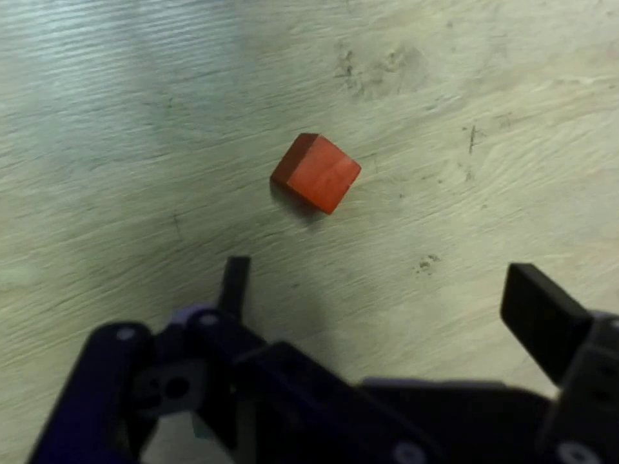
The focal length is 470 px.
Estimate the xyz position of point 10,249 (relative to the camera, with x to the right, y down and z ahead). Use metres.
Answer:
(-0.194, 0.011, 0.295)

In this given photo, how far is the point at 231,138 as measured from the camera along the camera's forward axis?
1.091 feet

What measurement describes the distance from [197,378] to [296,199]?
253 millimetres

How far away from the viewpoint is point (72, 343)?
0.319 m

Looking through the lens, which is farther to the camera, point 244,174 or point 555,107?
point 555,107

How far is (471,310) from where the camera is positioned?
17.07 inches

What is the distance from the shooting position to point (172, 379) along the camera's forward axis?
0.111 meters

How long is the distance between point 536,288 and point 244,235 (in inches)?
9.21

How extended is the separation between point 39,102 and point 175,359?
25.0cm

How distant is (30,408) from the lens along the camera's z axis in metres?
0.317

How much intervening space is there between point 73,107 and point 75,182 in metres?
0.048

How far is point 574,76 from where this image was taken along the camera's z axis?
427 mm

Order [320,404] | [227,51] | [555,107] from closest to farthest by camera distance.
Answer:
[320,404] < [227,51] < [555,107]

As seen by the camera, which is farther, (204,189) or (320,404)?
(204,189)

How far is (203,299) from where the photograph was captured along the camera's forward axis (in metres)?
0.347

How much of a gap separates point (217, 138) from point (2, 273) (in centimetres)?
16.7

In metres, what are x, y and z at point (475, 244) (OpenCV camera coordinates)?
(0.144, 0.011, 0.423)

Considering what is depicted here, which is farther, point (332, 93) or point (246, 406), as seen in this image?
point (332, 93)

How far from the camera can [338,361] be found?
0.396 m

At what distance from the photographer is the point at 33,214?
0.970 feet

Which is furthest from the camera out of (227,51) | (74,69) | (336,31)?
(336,31)

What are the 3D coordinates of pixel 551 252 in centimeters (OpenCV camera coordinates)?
(22.4, 2.0, 45.5)

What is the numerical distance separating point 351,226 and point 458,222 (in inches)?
3.91
